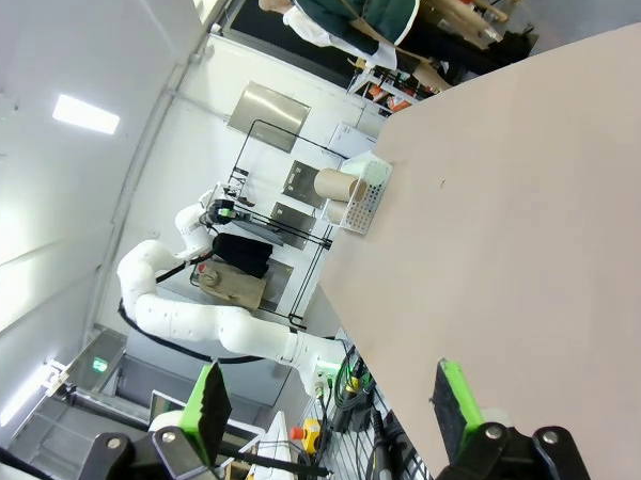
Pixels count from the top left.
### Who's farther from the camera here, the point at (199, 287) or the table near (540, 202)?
The point at (199, 287)

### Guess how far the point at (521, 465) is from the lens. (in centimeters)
Roughly 8.0 cm

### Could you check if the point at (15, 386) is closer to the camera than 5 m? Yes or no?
Yes

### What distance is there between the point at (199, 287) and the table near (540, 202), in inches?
Roughly 158.4 in

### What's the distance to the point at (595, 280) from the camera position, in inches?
Roughly 11.5 in

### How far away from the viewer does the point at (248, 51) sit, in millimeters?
Roughly 4066 mm

